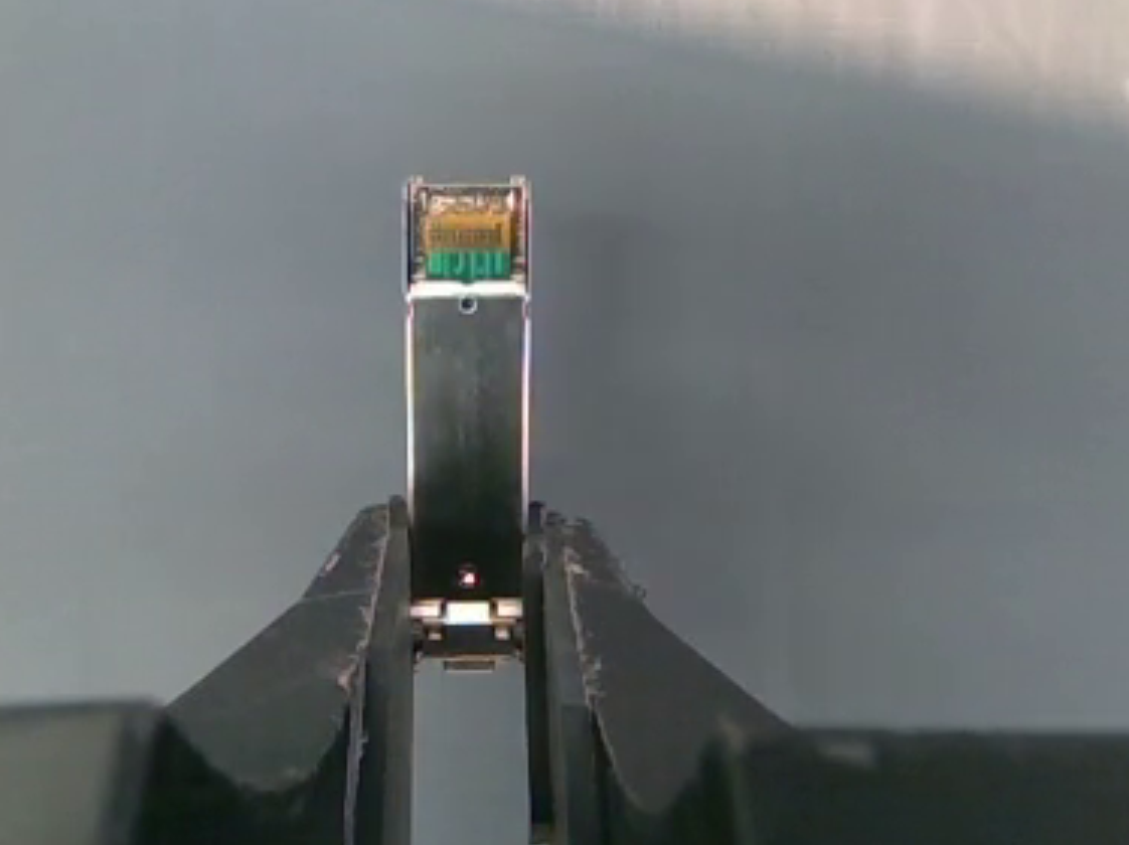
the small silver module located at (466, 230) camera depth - 6 inches
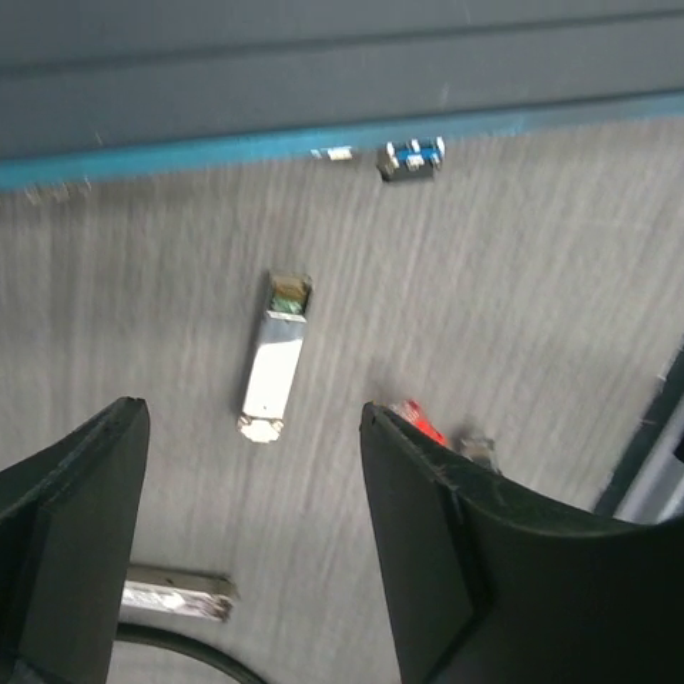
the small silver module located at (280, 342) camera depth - 7 inches
